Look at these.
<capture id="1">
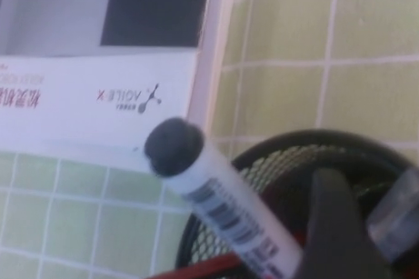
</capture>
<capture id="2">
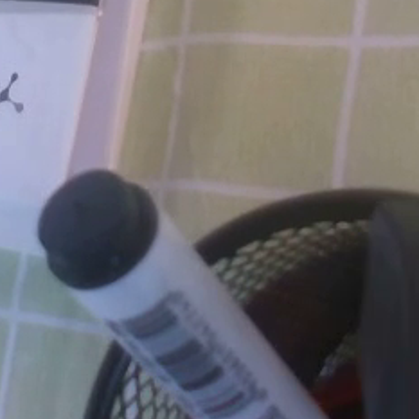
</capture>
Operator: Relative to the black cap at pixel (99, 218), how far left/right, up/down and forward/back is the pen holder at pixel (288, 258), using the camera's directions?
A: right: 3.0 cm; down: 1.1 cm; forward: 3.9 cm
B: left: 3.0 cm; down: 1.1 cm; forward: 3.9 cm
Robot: A
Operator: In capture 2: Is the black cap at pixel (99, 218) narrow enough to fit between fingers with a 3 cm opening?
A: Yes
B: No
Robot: A
